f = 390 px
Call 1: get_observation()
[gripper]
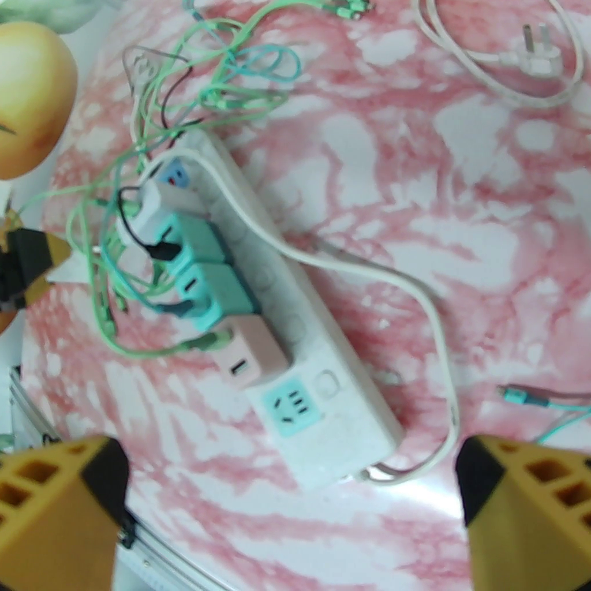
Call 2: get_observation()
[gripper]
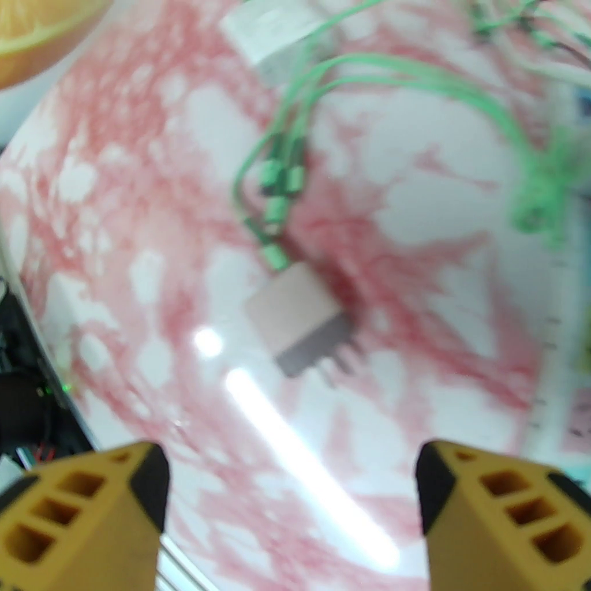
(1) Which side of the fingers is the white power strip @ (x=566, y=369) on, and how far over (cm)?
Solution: right: 12.8 centimetres
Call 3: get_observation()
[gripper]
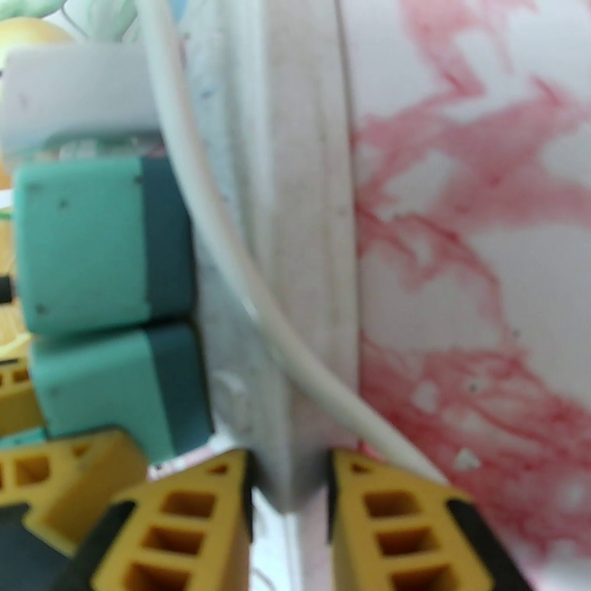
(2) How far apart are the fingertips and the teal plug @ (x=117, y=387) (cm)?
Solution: roughly 5.1 centimetres
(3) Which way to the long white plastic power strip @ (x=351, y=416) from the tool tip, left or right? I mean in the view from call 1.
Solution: right
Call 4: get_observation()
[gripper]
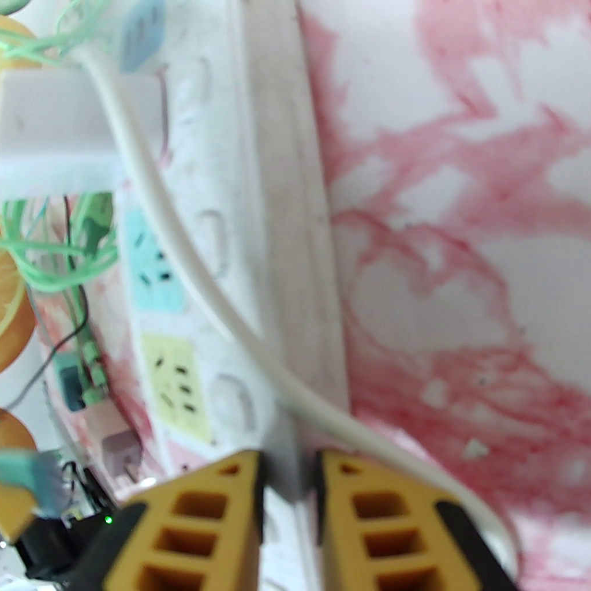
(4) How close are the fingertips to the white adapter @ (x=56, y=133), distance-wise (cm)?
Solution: roughly 10.6 centimetres
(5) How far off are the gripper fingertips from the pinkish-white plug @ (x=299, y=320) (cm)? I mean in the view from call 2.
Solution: roughly 9.7 centimetres
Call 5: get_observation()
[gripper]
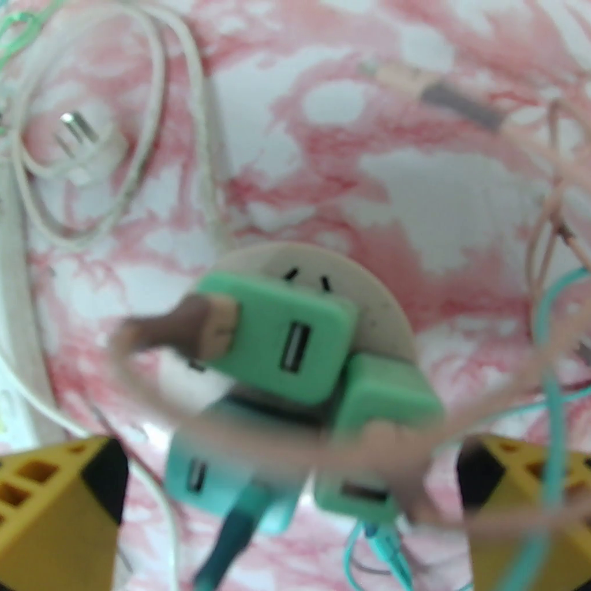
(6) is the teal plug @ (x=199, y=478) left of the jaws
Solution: yes
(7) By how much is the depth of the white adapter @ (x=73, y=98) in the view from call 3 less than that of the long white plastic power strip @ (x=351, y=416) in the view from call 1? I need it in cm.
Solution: 14.9 centimetres
